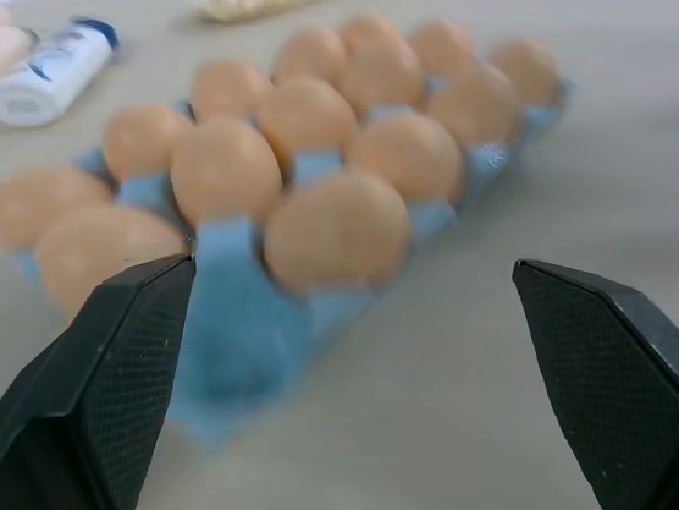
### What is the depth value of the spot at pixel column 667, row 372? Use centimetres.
6.2 cm.

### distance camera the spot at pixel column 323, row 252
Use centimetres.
14.3 cm.

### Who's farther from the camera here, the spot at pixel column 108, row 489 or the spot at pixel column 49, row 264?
The spot at pixel column 49, row 264.

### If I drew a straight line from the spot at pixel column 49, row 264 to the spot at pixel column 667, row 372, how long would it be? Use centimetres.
15.5 cm.

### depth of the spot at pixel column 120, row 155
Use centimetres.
18.5 cm.

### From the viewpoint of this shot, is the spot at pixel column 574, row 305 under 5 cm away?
No.

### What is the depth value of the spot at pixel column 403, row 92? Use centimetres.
21.3 cm.

